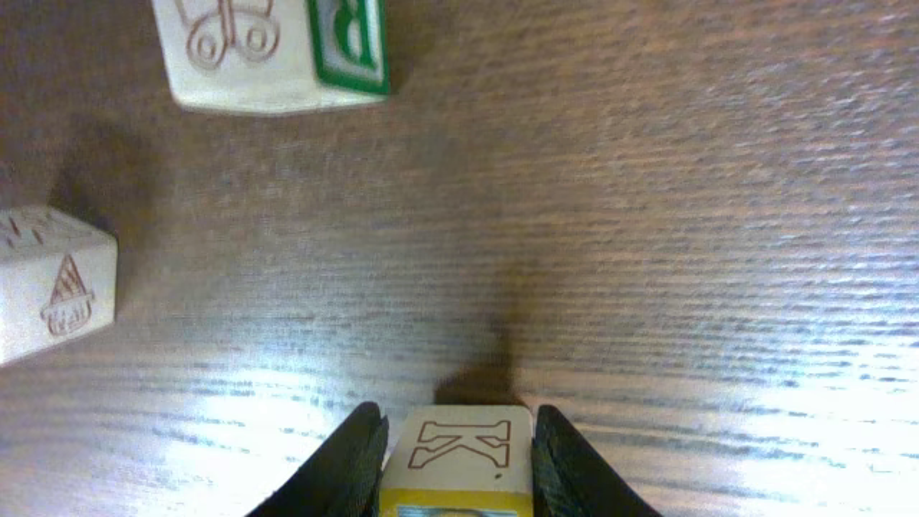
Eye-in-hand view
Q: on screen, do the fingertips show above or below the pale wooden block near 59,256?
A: below
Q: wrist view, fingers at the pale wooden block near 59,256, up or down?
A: up
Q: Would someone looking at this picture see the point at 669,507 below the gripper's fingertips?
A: yes
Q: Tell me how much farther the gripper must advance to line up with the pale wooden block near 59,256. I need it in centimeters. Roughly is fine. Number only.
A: 4
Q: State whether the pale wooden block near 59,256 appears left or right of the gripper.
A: left
